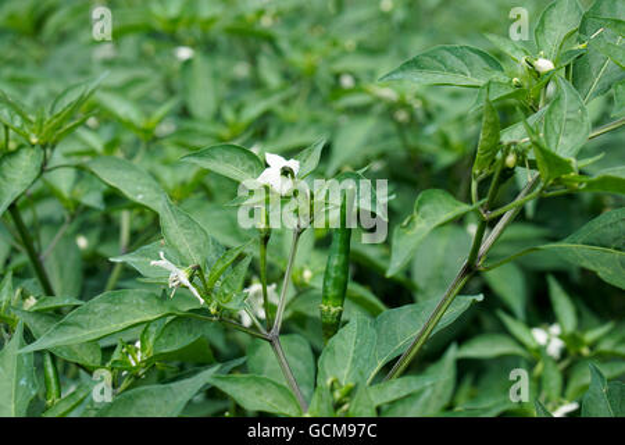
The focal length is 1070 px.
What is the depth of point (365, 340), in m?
0.428
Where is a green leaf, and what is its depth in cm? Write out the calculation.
Location: (104, 317)
Edges: (21, 351), (170, 302)
Span in pixels = √((170 − 21)² + (351 − 302)²) = 157 px
True span ≈ 6.3 cm
Depth = focal length × true span ÷ span in pixels = 1070 × 6.3 ÷ 157 = 42.9 cm
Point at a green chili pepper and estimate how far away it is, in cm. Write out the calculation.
Location: (336, 276)
Edges: (327, 341), (346, 193)
Span in pixels = √((346 − 327)² + (341 − 193)²) = 149 px
True span ≈ 6.3 cm
Depth = focal length × true span ÷ span in pixels = 1070 × 6.3 ÷ 149 = 45.2 cm
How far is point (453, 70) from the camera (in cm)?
46.2
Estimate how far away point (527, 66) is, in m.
0.461
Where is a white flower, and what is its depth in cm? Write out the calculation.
Location: (177, 276)
Edges: (159, 255), (203, 302)
Span in pixels = √((203 − 159)² + (302 − 255)²) = 64 px
True span ≈ 2.6 cm
Depth = focal length × true span ÷ span in pixels = 1070 × 2.6 ÷ 64 = 43.5 cm
